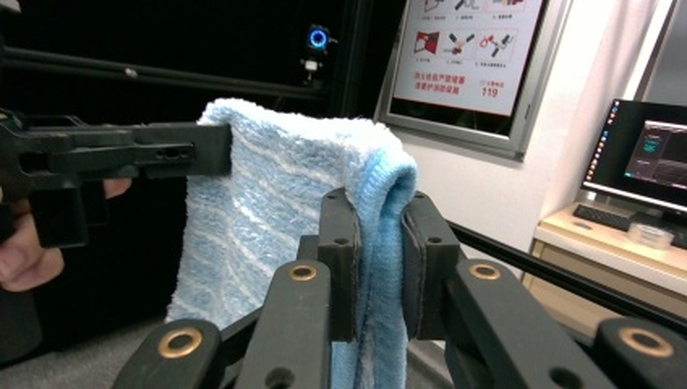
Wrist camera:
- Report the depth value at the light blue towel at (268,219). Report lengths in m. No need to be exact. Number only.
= 0.16
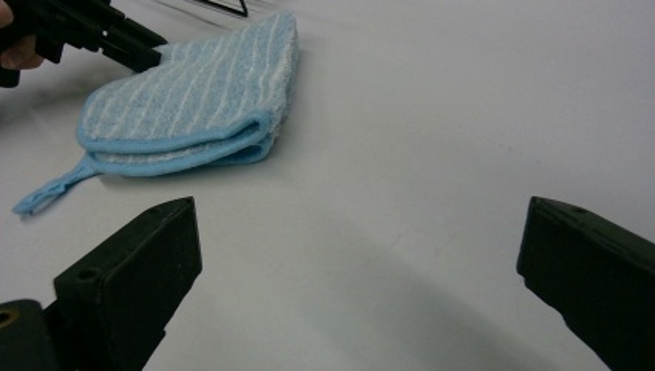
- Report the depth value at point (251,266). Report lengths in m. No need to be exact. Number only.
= 0.16
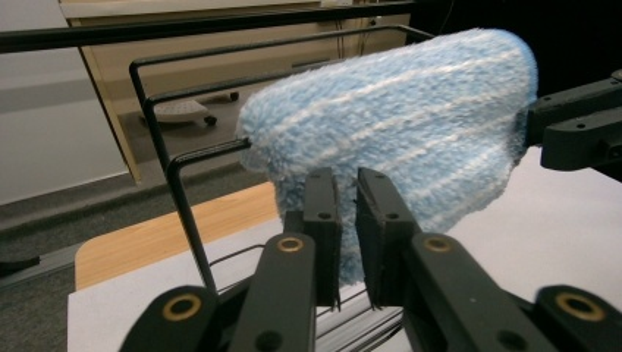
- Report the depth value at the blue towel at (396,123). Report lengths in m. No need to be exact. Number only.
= 0.13
